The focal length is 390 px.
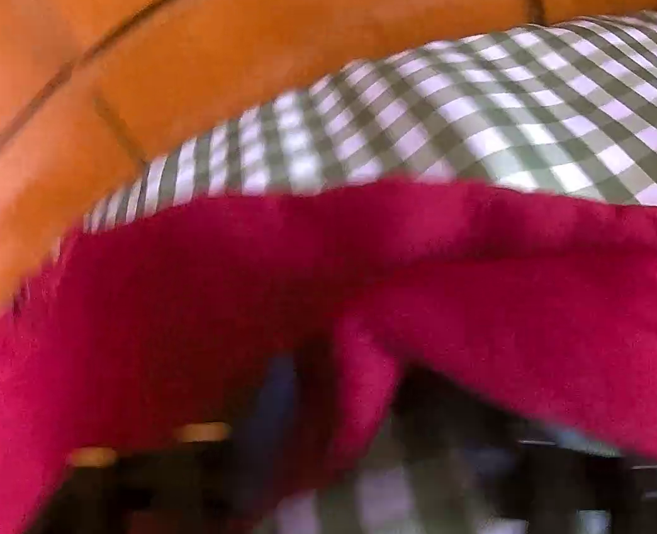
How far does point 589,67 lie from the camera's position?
17.5cm

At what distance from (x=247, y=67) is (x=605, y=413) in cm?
32.4

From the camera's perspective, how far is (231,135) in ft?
0.939

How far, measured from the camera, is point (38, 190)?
1.058 ft

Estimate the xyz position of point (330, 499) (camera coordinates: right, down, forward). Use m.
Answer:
(-0.001, 0.072, 0.104)

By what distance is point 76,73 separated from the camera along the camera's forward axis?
0.835 feet

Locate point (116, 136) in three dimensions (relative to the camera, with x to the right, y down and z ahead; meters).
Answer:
(-0.200, -0.120, 0.306)

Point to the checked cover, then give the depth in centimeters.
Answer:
(553, 115), 16.7 centimeters

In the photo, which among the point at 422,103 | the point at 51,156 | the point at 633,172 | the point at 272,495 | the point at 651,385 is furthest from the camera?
the point at 51,156

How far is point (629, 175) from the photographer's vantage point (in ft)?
0.429

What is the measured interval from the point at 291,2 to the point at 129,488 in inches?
12.40

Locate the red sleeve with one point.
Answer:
[553,310]

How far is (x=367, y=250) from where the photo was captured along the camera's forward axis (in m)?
0.154

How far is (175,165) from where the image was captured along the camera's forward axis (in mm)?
300

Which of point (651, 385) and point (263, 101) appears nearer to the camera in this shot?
point (651, 385)

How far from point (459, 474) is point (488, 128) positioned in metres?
0.156

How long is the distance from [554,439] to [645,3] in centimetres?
47.0

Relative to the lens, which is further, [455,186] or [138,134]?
[138,134]

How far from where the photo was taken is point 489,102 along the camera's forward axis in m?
0.185
